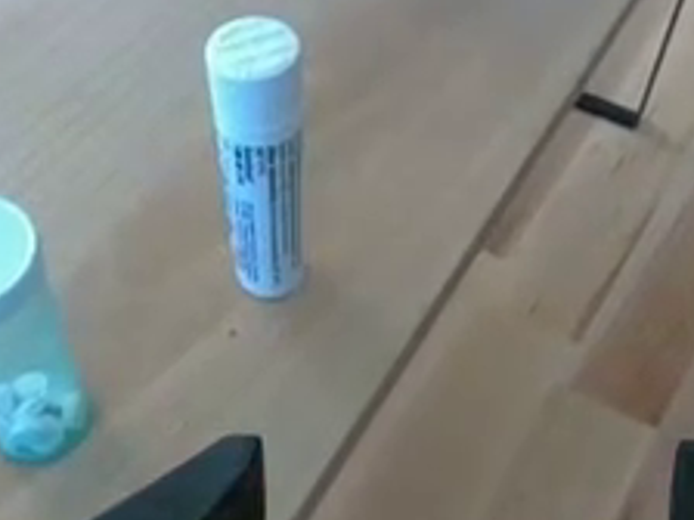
- What's the range from the camera to the thin white bottle seen at (258,153), in inches? Format: JSON
- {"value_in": 8.1}
- What's the range from the camera to the spot at pixel (602,208), in inches? Format: JSON
- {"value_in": 18.0}
- What's the range from the camera to the spot at pixel (531,493), in inches? Format: JSON
- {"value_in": 14.6}
- What's the range from the camera to the spot at pixel (401,88), in inches? Format: JSON
- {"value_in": 11.4}
- What's the range from the camera to the spot at pixel (280,193), in inches? Format: JSON
- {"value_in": 8.5}
- What's the range from the camera to the spot at pixel (676,372), in inches? Format: JSON
- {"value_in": 15.9}
- What's the camera depth reading for the spot at pixel (156,41), in inches? Format: JSON
- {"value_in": 11.9}
- Give the 3D distance separating the thin white bottle seen at (258,153) and the spot at pixel (156,41). Report lengths in inches. Format: JSON
- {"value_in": 4.4}
